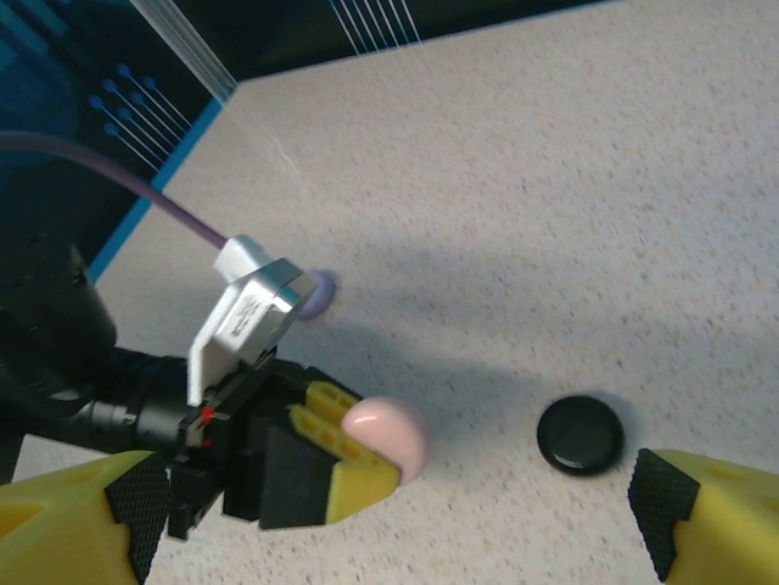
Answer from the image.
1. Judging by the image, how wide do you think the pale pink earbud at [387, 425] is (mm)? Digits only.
29
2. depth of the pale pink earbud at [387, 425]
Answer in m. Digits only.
0.233
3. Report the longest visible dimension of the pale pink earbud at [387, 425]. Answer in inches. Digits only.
1.7
